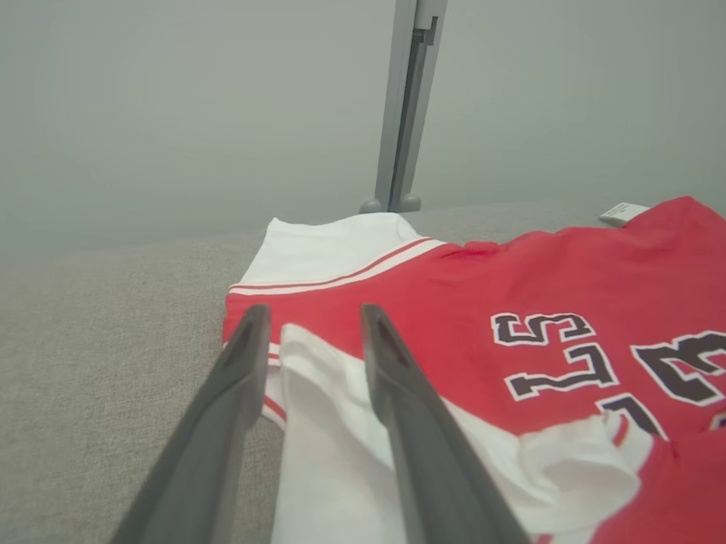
Q1. Can you tell how far the spot at (200, 109) is from the camera in mm?
A1. 467 mm

Q2. which is deeper the spot at (85, 459) or the spot at (562, 137)
A2. The spot at (562, 137)

Q3. Where along the depth axis is the spot at (144, 387), counting from the camera in mm?
A3. 171 mm

